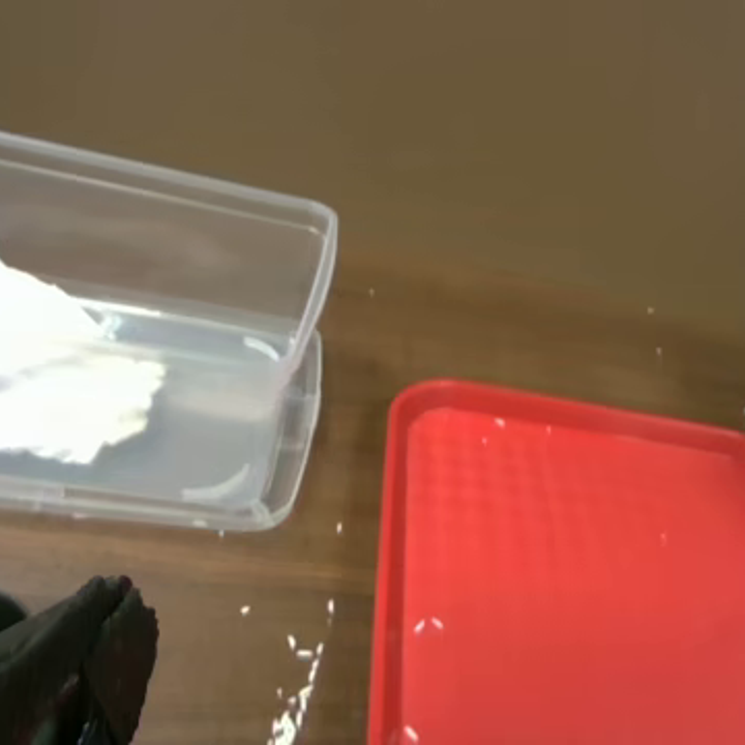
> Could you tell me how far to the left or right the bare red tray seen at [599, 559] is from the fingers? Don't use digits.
Right by three inches.
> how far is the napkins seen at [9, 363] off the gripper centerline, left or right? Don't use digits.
Left by nine inches.
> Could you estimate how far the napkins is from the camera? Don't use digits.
Thirteen inches.
